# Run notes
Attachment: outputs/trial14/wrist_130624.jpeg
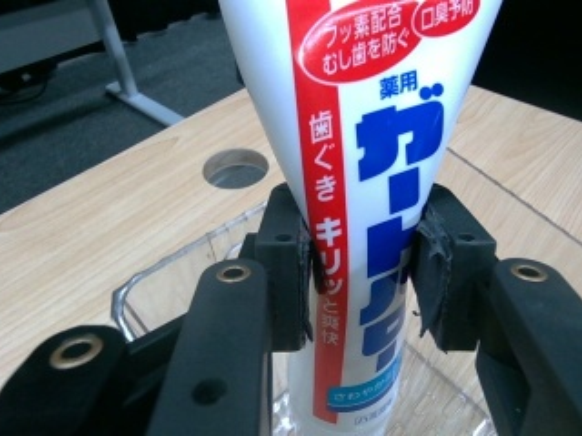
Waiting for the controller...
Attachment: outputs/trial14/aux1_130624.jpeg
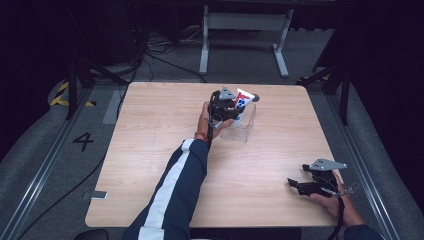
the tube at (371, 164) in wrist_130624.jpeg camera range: 8.0 centimetres
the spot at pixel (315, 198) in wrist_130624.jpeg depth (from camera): 8.3 centimetres
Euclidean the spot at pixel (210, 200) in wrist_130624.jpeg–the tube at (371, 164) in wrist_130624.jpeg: 22.0 centimetres
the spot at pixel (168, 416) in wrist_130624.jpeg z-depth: 4.8 centimetres
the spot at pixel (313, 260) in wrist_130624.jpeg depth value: 9.0 centimetres
